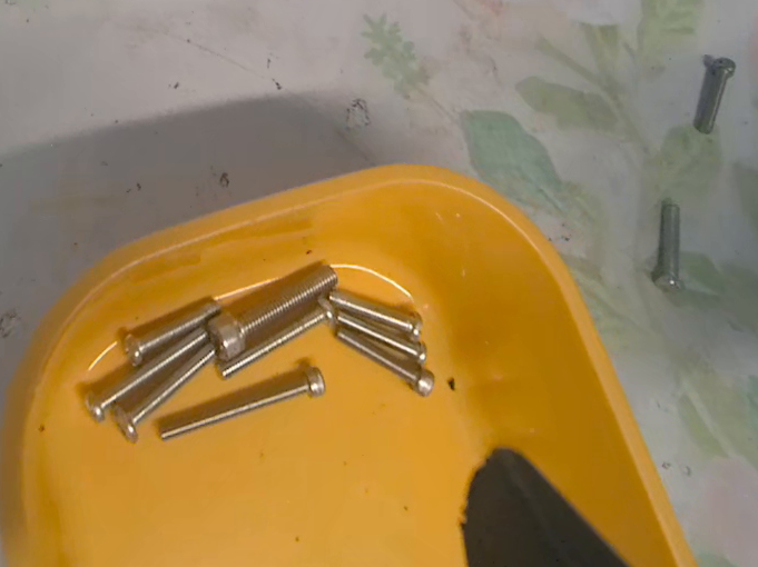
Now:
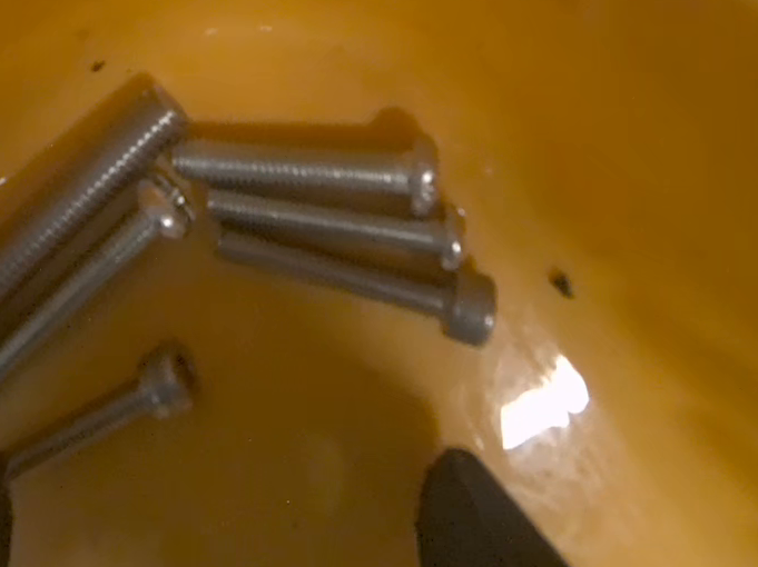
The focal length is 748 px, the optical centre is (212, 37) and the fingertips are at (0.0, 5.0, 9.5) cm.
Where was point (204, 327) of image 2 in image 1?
[323, 366]
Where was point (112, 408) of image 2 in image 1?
[293, 390]
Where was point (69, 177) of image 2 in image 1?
[289, 289]
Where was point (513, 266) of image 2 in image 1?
[438, 371]
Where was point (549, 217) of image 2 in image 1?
[454, 357]
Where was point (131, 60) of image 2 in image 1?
[321, 253]
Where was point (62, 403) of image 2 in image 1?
[259, 383]
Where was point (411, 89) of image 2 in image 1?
[410, 297]
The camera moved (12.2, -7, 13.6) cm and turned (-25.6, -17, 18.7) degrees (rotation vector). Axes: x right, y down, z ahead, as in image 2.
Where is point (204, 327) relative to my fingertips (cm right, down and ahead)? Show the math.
Same point in image 1: (323, 366)
Lens distortion: small
Without the rotation = (323, 366) rotated by (25.6, 17, -18.7) degrees = (600, -60)
Shift in x = 600 - 204 = 396 px
Pixels from centre = 600 - 212 = 388 px
Depth = (focal length * move right - pixels from centre * move ahead) / shift = (748 * 12.2 - 388 * 13.6) / 396 = (9125.6 - 5276.8) / 396 = 3848.8 / 396 = 9.7 cm
Right of the camera: about -0.1 cm
Down from the camera: about 3.5 cm
From the fingertips = (right, down, depth) - fingertips = (-0.1, 3.5, 9.7) - (0.0, 5.0, 9.5) = (-0.1, -1.5, 0.2) cm
Would closing now pinch that exact spot? maybe
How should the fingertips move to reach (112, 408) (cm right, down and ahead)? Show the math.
Same point in image 1: (293, 390)
Lens distortion: small
Without the rotation = (293, 390) rotated by (25.6, 17, -18.7) degrees = (571, -30)
Shift in x = 571 - 112 = 459 px
Pixels from centre = 571 - 212 = 359 px
Depth = (focal length * move right - pixels from centre * move ahead) / shift = (748 * 12.2 - 359 * 13.6) / 459 = (9125.6 - 4882.4) / 459 = 4243.2 / 459 = 9.2 cm
Right of the camera: about -1.2 cm
Down from the camera: about 4.3 cm
From the fingertips = (right, down, depth) - fingertips = (-1.2, 4.3, 9.2) - (0.0, 5.0, 9.5) = (-1.2, -0.7, -0.3) cm
Would closing now pinch that exact spot? yes
